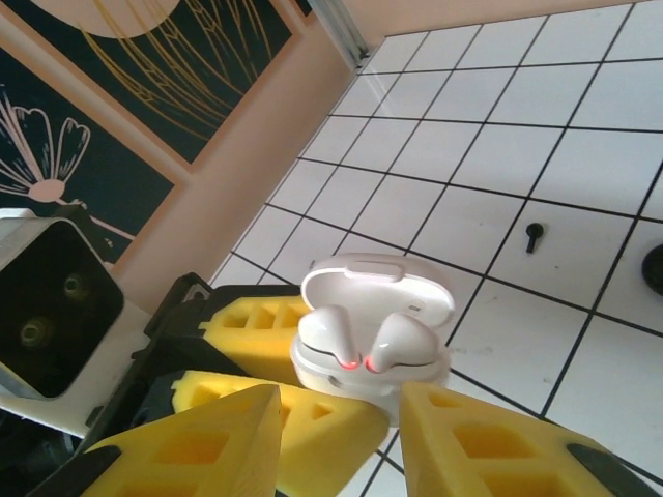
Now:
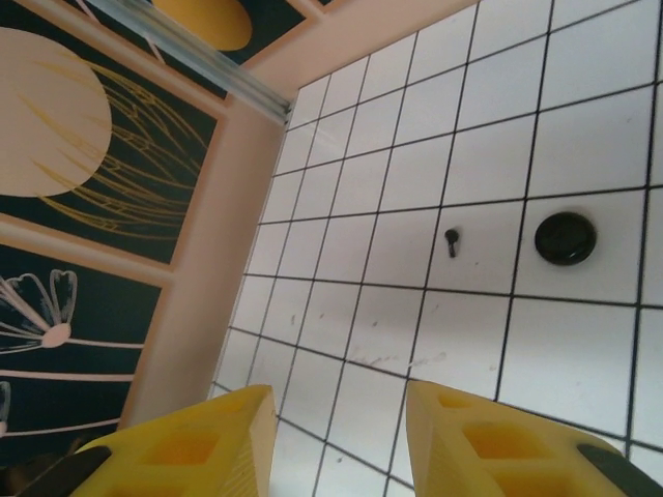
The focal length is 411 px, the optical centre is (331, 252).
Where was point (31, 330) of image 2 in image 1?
[22, 174]
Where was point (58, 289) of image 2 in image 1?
[67, 141]
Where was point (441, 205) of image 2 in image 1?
[529, 197]
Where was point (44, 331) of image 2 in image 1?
[35, 180]
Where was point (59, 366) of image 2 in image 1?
hidden
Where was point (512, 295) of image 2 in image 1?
[592, 312]
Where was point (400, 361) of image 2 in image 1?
hidden
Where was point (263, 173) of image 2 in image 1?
[319, 108]
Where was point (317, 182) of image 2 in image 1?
[382, 135]
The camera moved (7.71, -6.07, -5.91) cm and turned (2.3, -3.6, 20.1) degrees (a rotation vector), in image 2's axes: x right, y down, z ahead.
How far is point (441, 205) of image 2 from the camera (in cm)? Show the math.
Same point in image 1: (529, 197)
Lens distortion: small
With the camera's turn undone = (529, 197) rotated by (-2.3, 3.6, -20.1) degrees = (530, 141)
Shift in x = 530 - 441 = 89 px
Pixels from centre = 530 - 331 = 199 px
Depth = (focal length × move right - pixels from centre × move ahead) / shift = (411 × 7.71 - 199 × (-5.91)) / 89 = (3168.81 - (-1176.09)) / 89 = 4344.9 / 89 = 48.8 cm
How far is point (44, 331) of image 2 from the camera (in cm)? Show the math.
Same point in image 1: (35, 180)
Lens distortion: small
With the camera's turn undone = (35, 180) rotated by (-2.3, 3.6, -20.1) degrees = (69, 296)
Shift in y = 296 - 331 = -35 px
Pixels from centre = 296 - 252 = 44 px
Depth = (focal length × move down - pixels from centre × move ahead) / shift = (411 × (-6.07) - 44 × (-5.91)) / (-35) = (-2494.77 - (-260.04)) / (-35) = -2234.73 / (-35) = 63.8 cm
